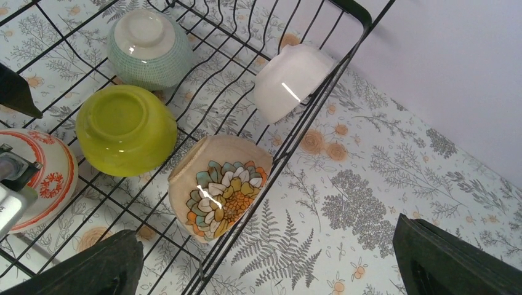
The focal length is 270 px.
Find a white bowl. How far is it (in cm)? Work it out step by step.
Location: (294, 73)
Opposite edges: (259, 109), (318, 50)
Size in the image = √((318 - 259)² + (109 - 50)²) = 83 px
Real size ≈ 9.4 cm
Depth = focal length · real size / size in the image = 270 · 9.4 / 83 = 30.6 cm
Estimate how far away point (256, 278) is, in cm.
32.0
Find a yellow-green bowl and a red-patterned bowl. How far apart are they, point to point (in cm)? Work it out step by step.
Yellow-green bowl: pixel (125, 122), depth ≈ 28.6 cm
Red-patterned bowl: pixel (39, 147), depth ≈ 26.2 cm
Gap in the image plane ≈ 8.0 cm
Depth gap = 28.6 - 26.2 = 2.4 cm
Straight-line distance = √(gap in the image plane² + depth gap²) = √(8.0² + 2.4²) = 8.4 cm
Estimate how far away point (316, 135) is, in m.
0.40
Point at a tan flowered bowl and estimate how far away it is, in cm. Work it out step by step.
Location: (218, 177)
Opposite edges: (181, 223), (250, 142)
Size in the image = √((250 - 181)² + (223 - 142)²) = 106 px
Real size ≈ 9.6 cm
Depth = focal length · real size / size in the image = 270 · 9.6 / 106 = 24.5 cm
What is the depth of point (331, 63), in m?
0.30
